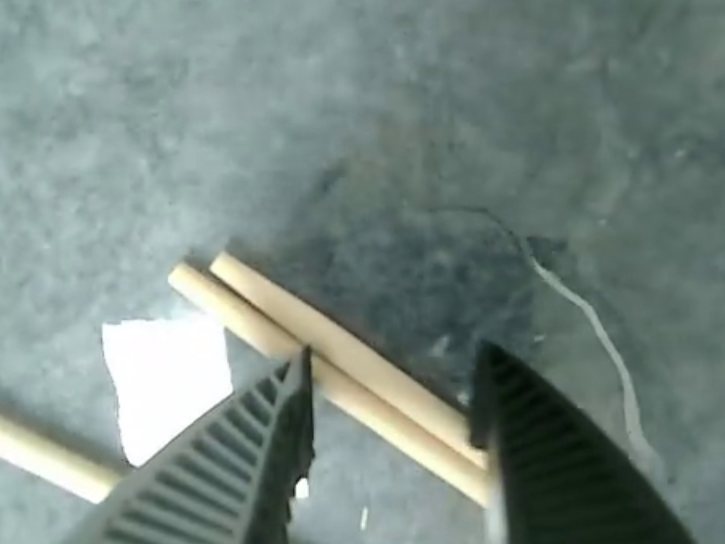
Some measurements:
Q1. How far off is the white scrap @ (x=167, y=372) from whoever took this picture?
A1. about 0.129 meters

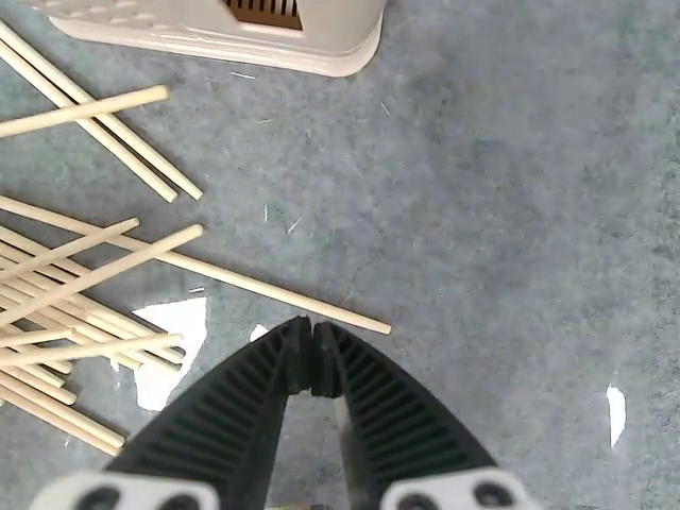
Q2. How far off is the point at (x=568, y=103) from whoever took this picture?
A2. about 0.222 meters

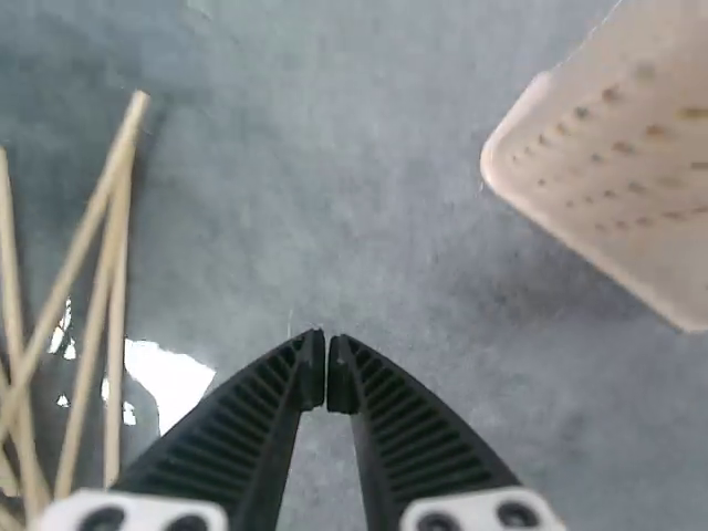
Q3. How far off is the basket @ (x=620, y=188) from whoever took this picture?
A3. about 0.171 meters

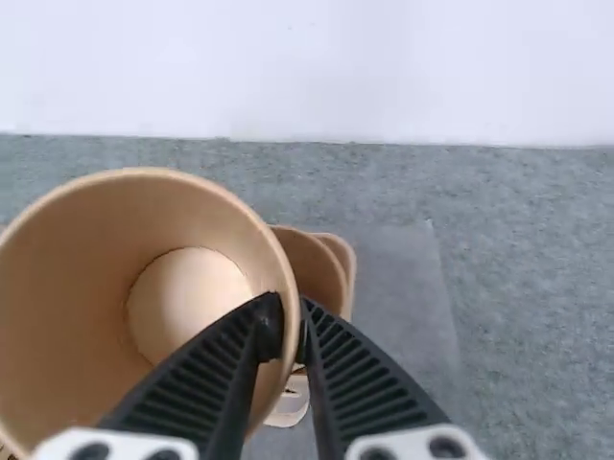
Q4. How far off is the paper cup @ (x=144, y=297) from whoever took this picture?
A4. about 0.176 meters

